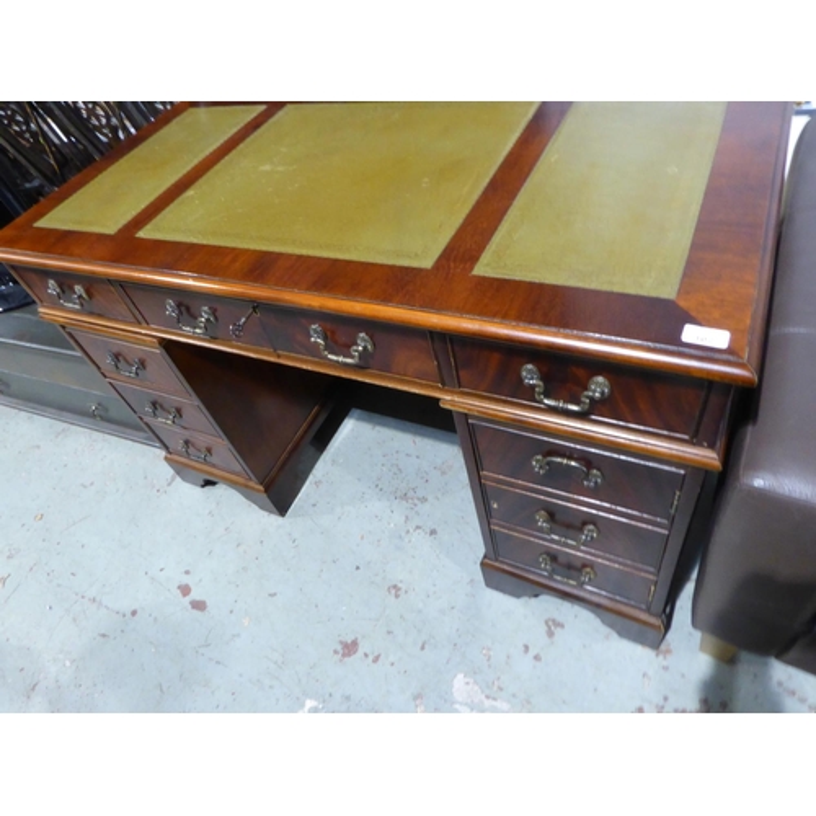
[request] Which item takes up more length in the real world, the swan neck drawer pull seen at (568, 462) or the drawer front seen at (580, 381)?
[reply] The drawer front.
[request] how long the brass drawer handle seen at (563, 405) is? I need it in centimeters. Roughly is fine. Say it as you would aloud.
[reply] Eleven centimetres.
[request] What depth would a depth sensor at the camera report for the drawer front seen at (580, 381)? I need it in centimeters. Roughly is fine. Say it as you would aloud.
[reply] Ninety-seven centimetres.
